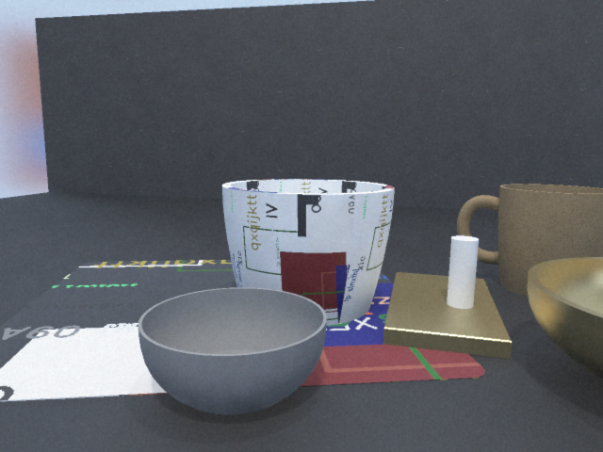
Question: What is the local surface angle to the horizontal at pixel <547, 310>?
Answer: About 82 deg.

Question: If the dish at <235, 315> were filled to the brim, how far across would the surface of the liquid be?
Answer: About 8 cm.

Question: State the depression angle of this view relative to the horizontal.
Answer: About 10 deg.

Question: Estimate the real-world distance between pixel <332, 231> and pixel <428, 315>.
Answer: About 8 cm.

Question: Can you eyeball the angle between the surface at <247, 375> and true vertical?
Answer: About 6 deg.

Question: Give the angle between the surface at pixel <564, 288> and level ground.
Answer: About 67 deg.

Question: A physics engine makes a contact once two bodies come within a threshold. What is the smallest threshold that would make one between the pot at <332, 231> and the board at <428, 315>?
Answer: About 1 cm.

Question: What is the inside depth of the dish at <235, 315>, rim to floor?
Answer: About 3 cm.

